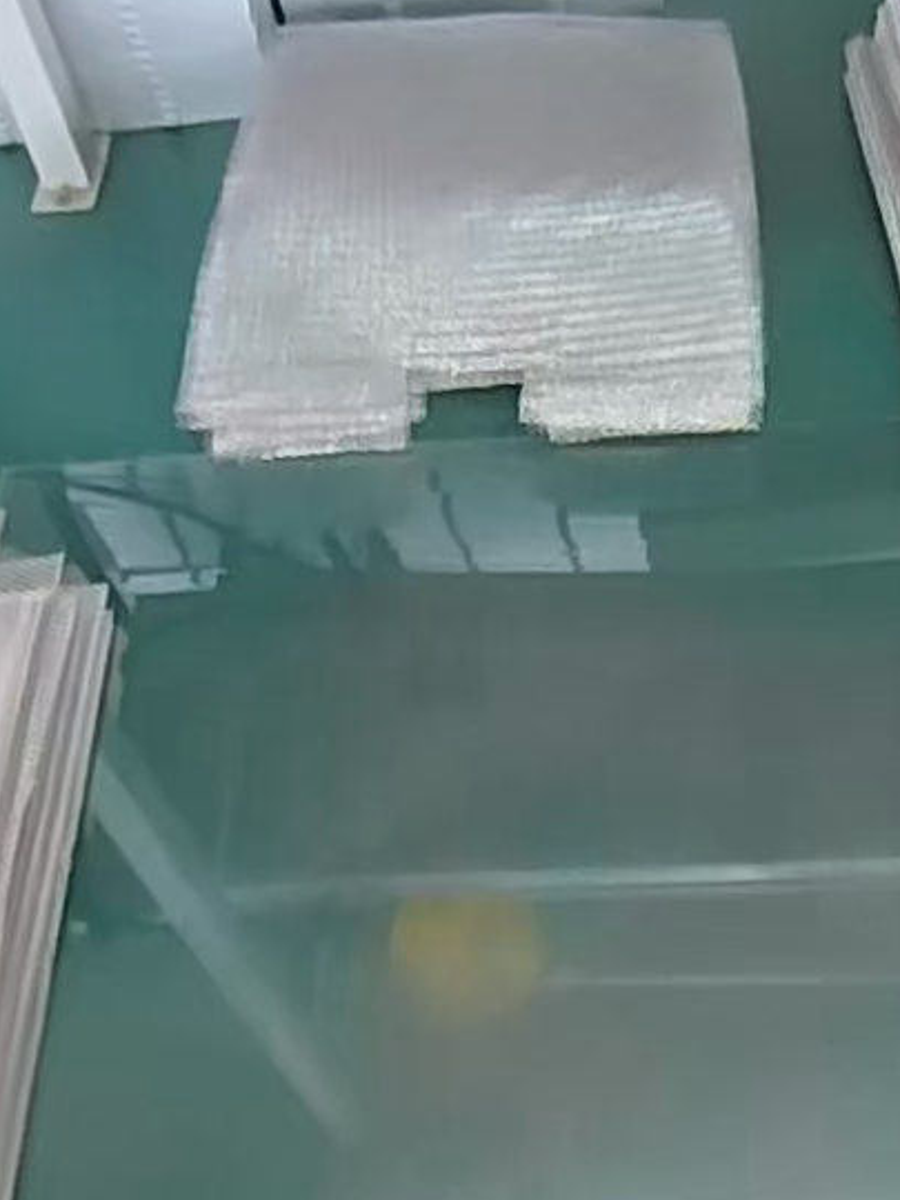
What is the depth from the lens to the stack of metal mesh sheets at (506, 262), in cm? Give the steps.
Opposite edges: (205, 240), (760, 240)
Actual size across the line of sight ≈ 30.9 cm
Size in pixels = 760 − 205 = 555 px
Focal length ≈ 1350 px
Distance = focal length × actual size ÷ size in pixels = 1350 × 30.9 ÷ 555 = 75.2 cm
